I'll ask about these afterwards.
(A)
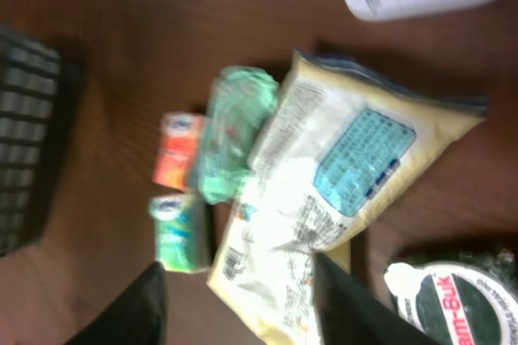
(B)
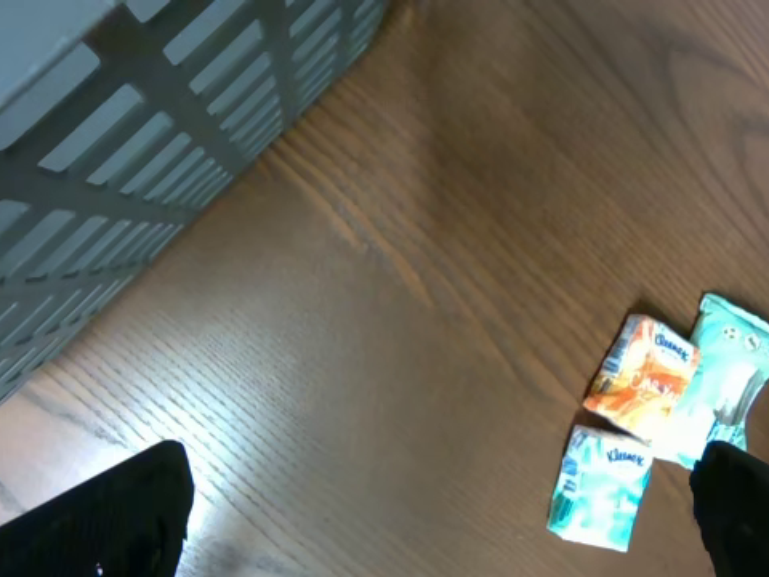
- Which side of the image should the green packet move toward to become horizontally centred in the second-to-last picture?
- Right.
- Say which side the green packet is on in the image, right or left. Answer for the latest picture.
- Right.
